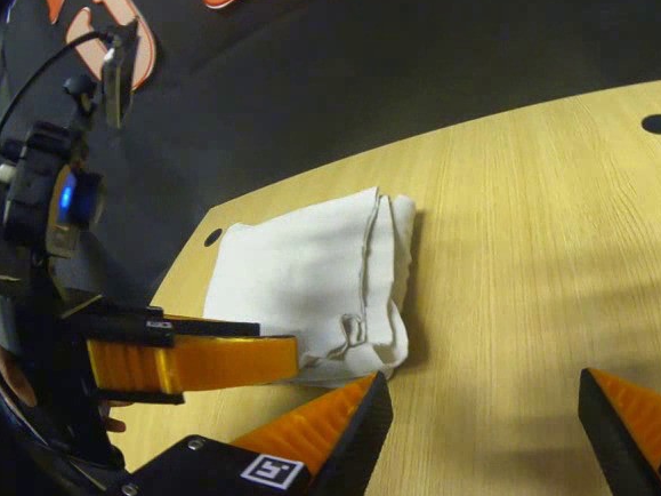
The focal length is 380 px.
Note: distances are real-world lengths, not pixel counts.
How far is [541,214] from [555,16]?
19.7cm

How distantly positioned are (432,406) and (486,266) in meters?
0.101

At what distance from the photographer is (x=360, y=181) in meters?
0.360

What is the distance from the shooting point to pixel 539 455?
0.123m

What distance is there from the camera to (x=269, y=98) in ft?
1.144

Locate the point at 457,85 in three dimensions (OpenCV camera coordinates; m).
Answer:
(0.106, -0.170, 0.290)

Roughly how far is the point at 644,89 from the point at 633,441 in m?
0.339

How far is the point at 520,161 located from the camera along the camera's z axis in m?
0.248

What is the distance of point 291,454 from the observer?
95 mm

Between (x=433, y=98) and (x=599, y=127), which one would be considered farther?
(x=433, y=98)

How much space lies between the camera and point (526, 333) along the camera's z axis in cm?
16.5

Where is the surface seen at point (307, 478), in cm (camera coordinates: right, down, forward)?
(-1.4, 6.8, 8.0)

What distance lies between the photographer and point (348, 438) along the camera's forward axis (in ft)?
0.338

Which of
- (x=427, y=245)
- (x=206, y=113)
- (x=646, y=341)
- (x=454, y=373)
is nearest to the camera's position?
(x=646, y=341)

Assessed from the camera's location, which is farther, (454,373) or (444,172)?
(444,172)

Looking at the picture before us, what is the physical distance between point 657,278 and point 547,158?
14.3cm

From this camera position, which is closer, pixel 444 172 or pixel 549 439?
pixel 549 439

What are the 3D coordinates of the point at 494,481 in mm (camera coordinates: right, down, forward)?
(62, 129, 128)

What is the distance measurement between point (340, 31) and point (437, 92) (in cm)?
11.4

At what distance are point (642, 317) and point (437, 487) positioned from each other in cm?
14.4

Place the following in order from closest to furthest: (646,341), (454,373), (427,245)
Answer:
(646,341)
(454,373)
(427,245)

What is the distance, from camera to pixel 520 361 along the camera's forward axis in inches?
6.22

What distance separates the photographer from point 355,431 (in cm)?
10.8
